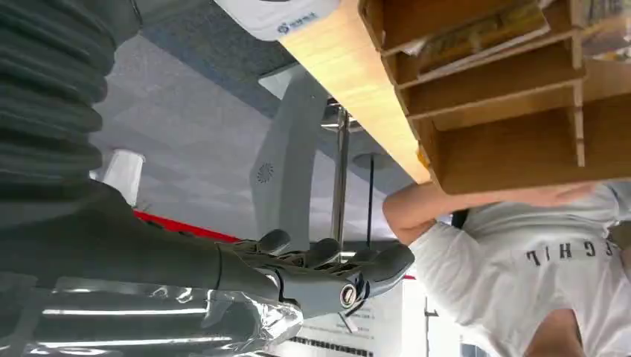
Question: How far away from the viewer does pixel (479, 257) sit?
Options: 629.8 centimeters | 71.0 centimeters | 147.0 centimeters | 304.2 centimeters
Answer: 71.0 centimeters

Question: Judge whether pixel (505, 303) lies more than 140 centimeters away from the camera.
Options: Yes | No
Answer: No

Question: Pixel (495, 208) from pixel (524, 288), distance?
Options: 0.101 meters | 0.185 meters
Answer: 0.185 meters

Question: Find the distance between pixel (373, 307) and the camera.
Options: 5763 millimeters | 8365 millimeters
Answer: 5763 millimeters

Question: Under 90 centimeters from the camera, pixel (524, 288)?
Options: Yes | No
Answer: Yes

